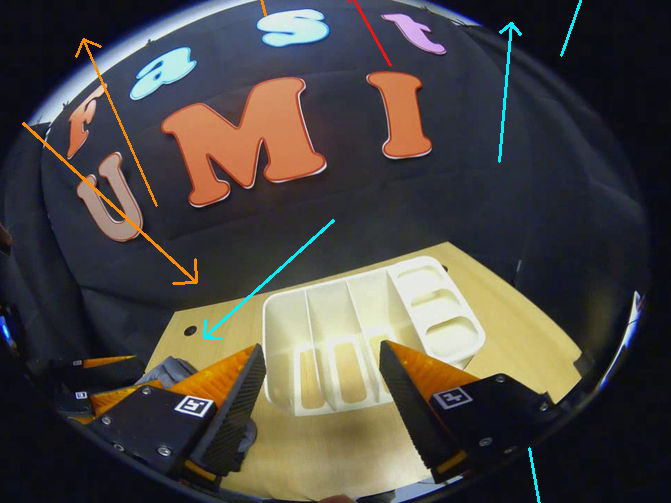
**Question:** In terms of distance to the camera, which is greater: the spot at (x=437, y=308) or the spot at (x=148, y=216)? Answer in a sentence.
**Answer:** The spot at (x=148, y=216) is further.

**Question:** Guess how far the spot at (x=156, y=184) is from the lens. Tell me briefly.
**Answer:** Roughly 0.393 metres.

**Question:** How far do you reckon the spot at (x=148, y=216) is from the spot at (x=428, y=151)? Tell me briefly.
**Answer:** Around 0.764 metres.

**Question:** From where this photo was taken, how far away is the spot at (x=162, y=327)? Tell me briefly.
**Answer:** Looks like 0.585 metres.

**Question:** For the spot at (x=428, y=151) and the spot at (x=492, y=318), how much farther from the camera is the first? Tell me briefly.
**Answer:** About 0.096 metres further away.

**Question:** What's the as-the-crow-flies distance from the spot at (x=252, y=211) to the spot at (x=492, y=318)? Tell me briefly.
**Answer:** Approximately 0.640 metres.

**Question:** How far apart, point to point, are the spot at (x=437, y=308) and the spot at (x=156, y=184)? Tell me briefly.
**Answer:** Approximately 0.661 metres.

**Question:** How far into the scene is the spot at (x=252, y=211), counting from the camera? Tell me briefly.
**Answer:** Around 0.500 metres.

